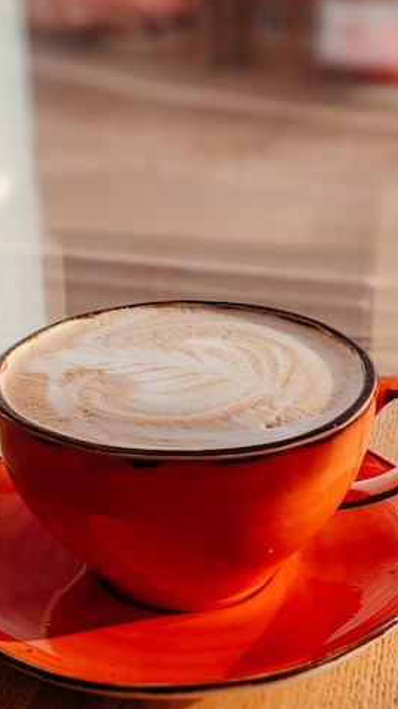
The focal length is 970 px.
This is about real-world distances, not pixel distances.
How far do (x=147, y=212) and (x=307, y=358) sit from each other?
1816 mm

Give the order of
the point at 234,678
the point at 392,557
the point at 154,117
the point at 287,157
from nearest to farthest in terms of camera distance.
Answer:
the point at 234,678, the point at 392,557, the point at 287,157, the point at 154,117

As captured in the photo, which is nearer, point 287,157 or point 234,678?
point 234,678

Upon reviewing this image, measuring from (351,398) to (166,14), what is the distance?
4.09 m

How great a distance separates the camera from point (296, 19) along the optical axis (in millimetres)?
4115

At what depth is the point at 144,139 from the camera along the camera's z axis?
331cm

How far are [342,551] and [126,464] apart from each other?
0.35 ft

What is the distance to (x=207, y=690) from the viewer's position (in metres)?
0.26

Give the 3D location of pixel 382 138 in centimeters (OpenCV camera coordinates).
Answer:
(64, -75, 337)

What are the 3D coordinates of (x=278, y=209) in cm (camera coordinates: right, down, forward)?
(18, -32, 217)

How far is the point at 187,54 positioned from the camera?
4.19 metres

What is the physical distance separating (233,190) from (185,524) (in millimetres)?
2288

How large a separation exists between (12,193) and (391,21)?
2.75m

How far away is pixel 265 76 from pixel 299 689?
13.5 feet

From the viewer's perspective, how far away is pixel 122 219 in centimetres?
201

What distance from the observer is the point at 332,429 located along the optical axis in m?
0.28

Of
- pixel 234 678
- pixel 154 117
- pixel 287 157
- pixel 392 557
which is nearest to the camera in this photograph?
pixel 234 678

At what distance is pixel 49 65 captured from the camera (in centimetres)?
398

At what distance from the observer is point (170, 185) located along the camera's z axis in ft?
8.27

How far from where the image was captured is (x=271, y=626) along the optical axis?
11.8 inches

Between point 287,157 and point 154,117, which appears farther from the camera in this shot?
point 154,117

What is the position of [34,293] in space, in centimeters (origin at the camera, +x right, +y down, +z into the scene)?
(-17, -6, 103)

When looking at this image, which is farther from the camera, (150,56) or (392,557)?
(150,56)
